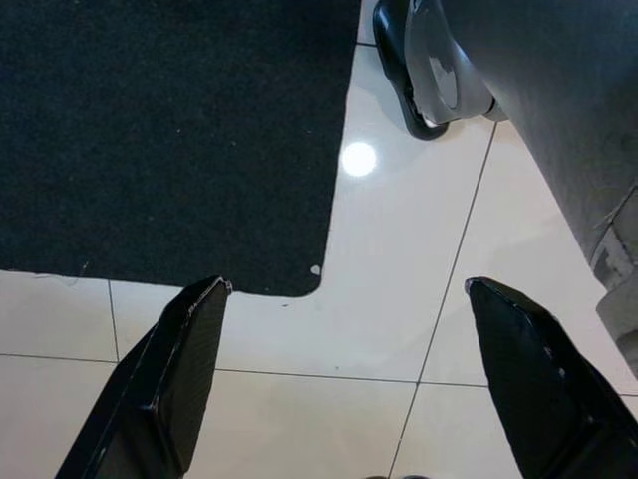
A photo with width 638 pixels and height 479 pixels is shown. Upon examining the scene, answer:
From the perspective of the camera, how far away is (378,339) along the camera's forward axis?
0.75 m

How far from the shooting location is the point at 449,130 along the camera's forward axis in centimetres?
60.0

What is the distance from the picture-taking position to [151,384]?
0.228ft

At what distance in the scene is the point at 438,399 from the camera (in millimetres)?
819

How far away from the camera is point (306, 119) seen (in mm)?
580

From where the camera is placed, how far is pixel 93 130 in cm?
57.0

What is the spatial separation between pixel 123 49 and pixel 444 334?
2.246ft

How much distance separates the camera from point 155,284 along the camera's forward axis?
26.66 inches

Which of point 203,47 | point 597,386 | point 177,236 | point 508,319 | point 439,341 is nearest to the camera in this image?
point 597,386

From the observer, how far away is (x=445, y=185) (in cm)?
63.0

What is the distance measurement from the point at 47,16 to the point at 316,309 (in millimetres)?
565

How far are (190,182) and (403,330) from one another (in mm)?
450

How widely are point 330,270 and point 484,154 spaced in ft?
0.99

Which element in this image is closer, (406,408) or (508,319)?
(508,319)

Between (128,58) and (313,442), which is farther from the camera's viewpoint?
(313,442)

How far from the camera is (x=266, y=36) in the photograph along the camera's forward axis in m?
0.53

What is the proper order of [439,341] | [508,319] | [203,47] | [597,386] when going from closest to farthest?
1. [597,386]
2. [508,319]
3. [203,47]
4. [439,341]

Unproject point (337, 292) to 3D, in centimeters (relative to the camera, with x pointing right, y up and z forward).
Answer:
(2.6, -10.1, 70.1)

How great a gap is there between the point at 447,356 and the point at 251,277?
0.40m

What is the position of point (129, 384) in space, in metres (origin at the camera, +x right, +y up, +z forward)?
(-0.033, -0.026, 0.070)

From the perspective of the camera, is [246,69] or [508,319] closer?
[508,319]

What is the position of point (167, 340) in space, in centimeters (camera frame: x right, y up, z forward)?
(-3.0, -2.1, 7.9)

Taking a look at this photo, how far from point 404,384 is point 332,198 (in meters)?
0.42
